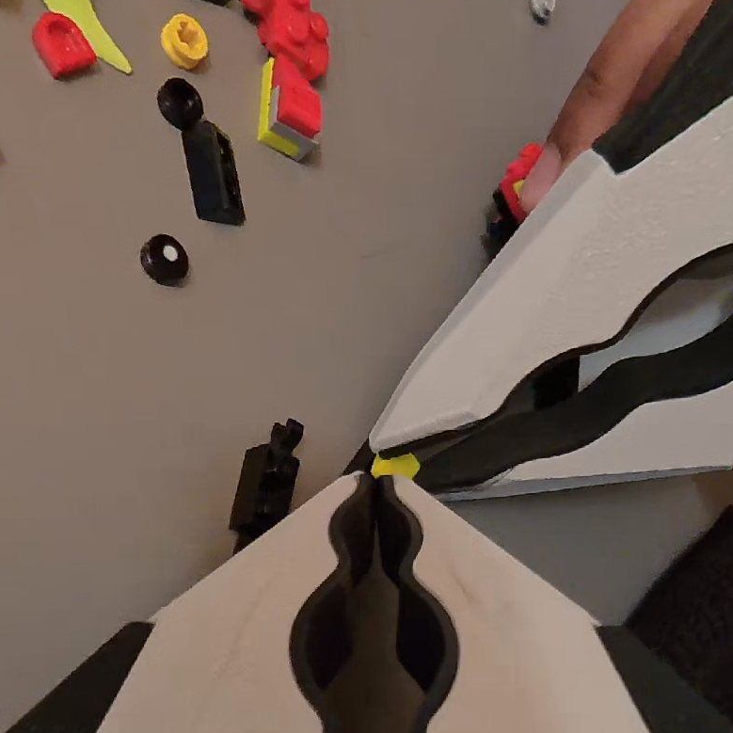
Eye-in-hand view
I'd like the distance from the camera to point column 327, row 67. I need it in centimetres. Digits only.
18.6

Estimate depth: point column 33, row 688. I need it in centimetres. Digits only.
10.7

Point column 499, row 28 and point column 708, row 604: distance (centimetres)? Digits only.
17.9

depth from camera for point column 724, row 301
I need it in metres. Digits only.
0.164

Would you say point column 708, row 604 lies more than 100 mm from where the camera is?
yes

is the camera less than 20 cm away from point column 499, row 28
no

